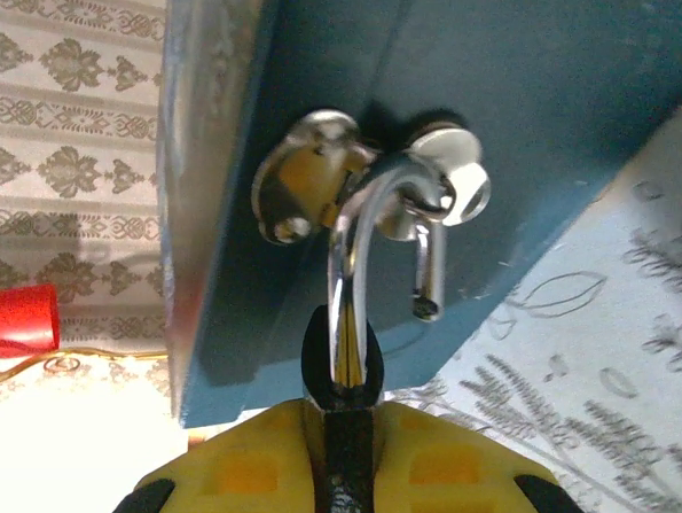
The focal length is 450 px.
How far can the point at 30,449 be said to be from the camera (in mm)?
584

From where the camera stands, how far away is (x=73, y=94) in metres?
0.592

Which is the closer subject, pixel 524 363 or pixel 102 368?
pixel 524 363

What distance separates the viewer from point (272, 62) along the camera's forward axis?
0.058 metres

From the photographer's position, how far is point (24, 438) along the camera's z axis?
0.581m

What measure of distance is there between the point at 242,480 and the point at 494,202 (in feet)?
0.222

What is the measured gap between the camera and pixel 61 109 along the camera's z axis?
58.6cm

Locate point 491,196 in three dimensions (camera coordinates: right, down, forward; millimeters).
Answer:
(29, -12, 87)

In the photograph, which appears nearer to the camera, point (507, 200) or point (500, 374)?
point (507, 200)

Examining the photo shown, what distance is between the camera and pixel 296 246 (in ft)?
0.264

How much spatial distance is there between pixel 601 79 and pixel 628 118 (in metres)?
0.011

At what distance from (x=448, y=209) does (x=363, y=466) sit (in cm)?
4.5

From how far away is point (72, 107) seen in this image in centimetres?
59.2

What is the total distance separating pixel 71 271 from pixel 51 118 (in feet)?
0.666

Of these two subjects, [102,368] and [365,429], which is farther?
[102,368]

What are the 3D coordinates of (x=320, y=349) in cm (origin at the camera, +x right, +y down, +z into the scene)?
(-0.4, 1.7, 8.1)

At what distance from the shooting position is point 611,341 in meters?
0.088

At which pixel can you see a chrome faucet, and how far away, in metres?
[343, 360], 0.075 metres
